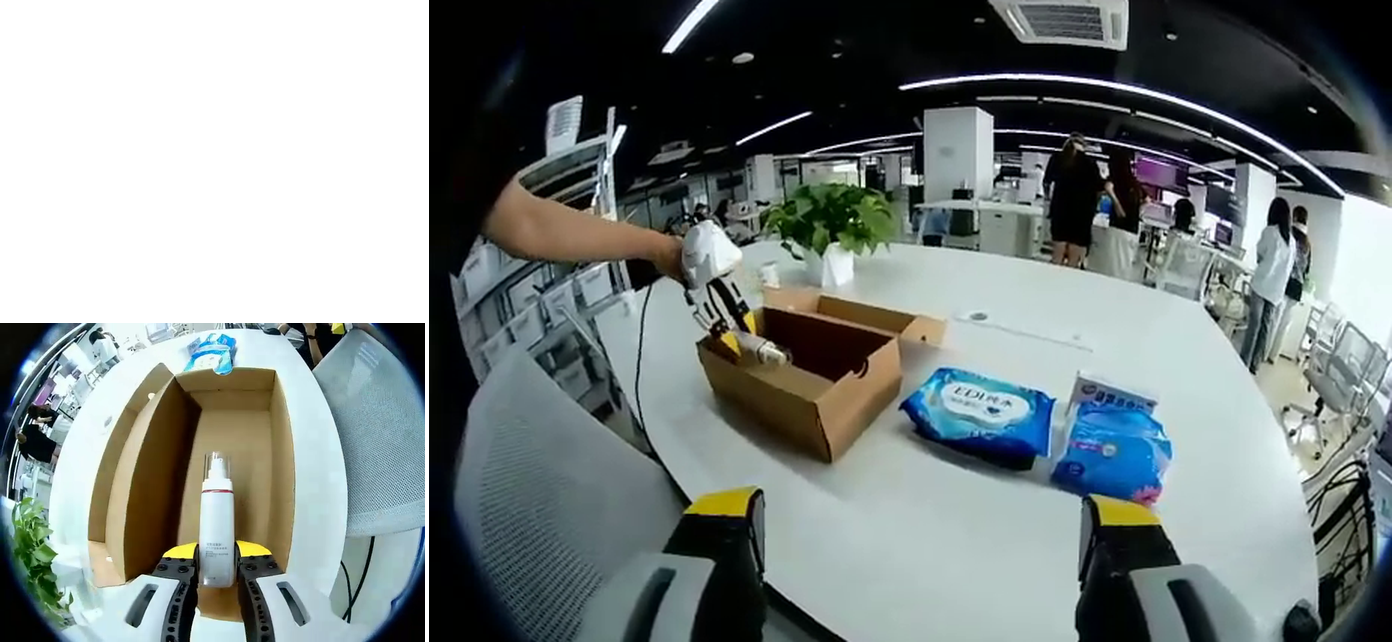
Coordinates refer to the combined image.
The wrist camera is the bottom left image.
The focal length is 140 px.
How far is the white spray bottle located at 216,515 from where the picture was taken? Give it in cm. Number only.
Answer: 10.5
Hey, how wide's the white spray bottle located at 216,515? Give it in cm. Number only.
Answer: 2.7
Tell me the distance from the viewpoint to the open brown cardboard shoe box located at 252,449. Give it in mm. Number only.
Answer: 208
